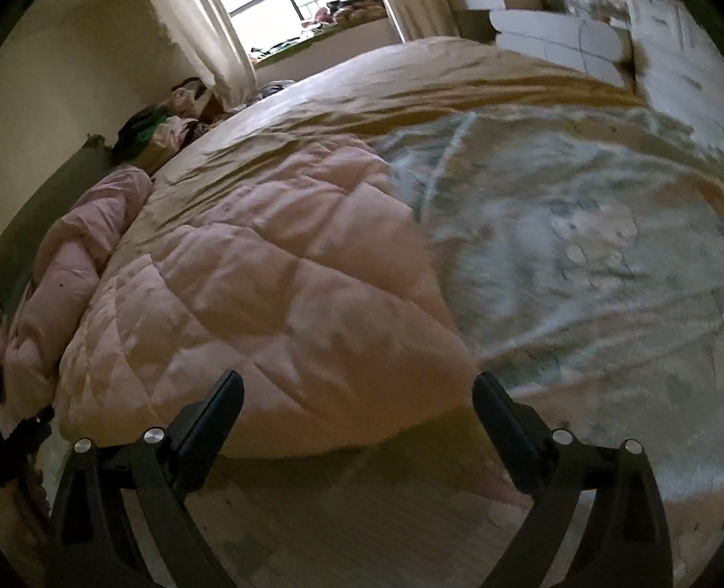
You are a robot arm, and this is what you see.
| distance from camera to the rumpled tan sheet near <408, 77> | 0.55 m |
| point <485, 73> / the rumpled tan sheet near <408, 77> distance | 0.19 m |
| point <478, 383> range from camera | 0.10 m |
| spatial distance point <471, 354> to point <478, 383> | 0.08 m |
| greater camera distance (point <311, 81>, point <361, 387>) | point <311, 81> |
